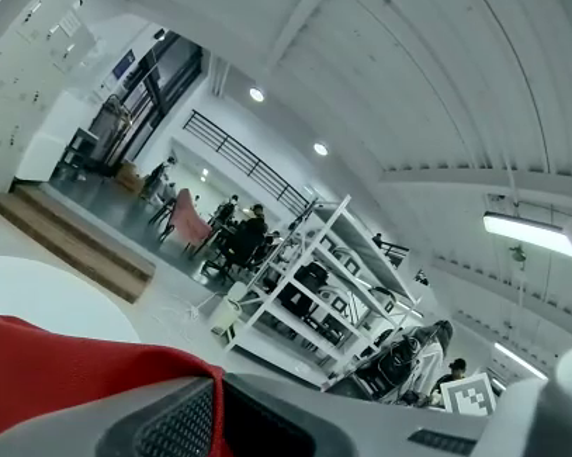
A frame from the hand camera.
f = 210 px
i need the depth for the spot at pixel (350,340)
about 3087 millimetres
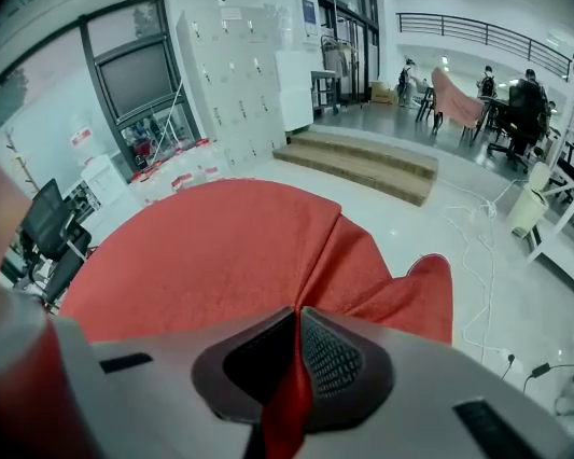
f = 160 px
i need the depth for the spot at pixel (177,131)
about 1782 millimetres
